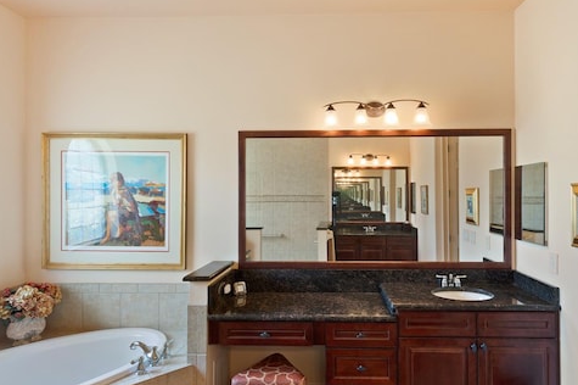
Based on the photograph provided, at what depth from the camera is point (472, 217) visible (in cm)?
264

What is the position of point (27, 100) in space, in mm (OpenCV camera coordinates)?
(-1896, -676, 2949)

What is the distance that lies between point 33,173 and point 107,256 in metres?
0.82

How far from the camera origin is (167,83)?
282 centimetres

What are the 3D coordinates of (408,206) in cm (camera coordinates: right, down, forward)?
(87, 10, 271)

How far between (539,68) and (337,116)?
1.33 metres

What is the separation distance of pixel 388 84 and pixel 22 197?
2.77 m

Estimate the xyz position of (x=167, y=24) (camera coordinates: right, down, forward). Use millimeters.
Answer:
(-872, -1216, 2810)

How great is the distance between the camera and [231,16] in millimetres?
2749

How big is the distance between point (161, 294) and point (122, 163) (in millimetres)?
976

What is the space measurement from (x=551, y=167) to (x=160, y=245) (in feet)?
8.65

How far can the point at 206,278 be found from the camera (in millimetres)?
2306

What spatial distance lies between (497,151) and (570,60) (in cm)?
79

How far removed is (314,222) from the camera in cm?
279

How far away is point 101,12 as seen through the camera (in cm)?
278

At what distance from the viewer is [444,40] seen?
2.57m

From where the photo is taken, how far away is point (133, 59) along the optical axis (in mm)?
2841

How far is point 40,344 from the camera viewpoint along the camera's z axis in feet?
8.72
